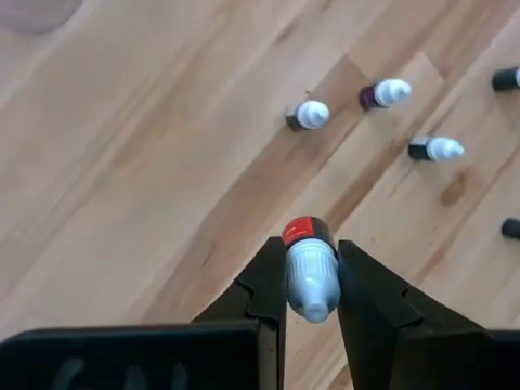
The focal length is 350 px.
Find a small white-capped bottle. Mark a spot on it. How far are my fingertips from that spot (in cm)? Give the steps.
Where the fingertips would meet: pixel (321, 259), depth ≈ 11.0 cm
Small white-capped bottle: pixel (429, 147), depth ≈ 26.1 cm
Ahead = object depth - fingertip depth = 26.1 - 11.0 = 15.1 cm
Right of the fingertips ≈ 9.5 cm
Down from the fingertips ≈ -5.6 cm
Total distance = √(ahead² + right² + down²) = √(15.1² + 9.5² + (-5.6)²) = 18.7 cm
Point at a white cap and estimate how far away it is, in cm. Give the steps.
Pixel: (392, 88)
Edge pixels: (374, 92), (411, 92)
Span in the image = 411 - 374 = 37 px
True span ≈ 2.5 cm
Depth = focal length · true span / span in the image = 350 · 2.5 / 37 = 23.6 cm
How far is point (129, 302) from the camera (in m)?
0.240
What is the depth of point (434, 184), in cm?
29.9
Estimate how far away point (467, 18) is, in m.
0.283
